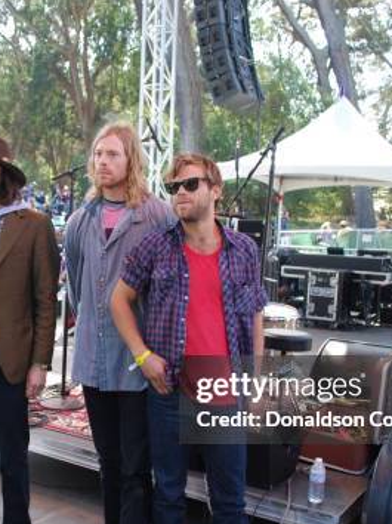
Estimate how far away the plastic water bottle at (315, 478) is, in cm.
306.2
